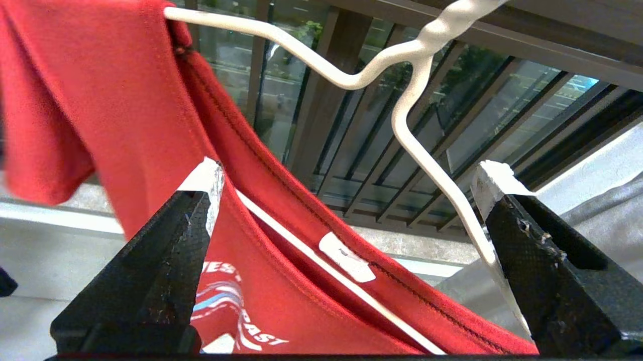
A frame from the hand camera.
Estimate how far from the lens point x=378, y=236 is. Report lengths in cm. Answer in a sentence.
From the lens, point x=378, y=236 is about 123cm away.

Depth to point x=333, y=57, please. Report lengths in cm. Answer in a sentence.
The estimated depth of point x=333, y=57 from the camera is 65cm.

What's the straight distance from point x=378, y=236 over to point x=333, y=57? Report lengths in cm. Answer in a sentence.
The real-world distance between point x=378, y=236 and point x=333, y=57 is approximately 76cm.

